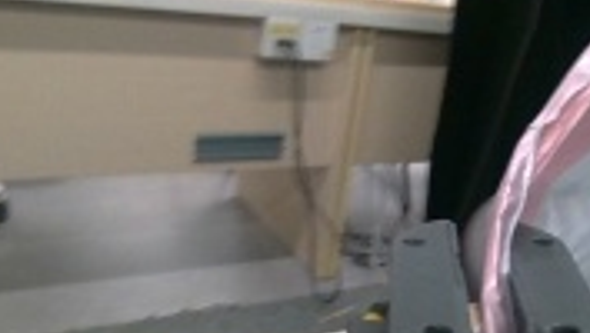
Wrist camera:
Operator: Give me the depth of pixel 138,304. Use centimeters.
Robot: 171.0
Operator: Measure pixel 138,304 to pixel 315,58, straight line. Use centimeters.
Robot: 69.3
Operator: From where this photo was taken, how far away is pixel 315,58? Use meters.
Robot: 1.650
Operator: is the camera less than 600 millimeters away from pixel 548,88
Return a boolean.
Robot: false
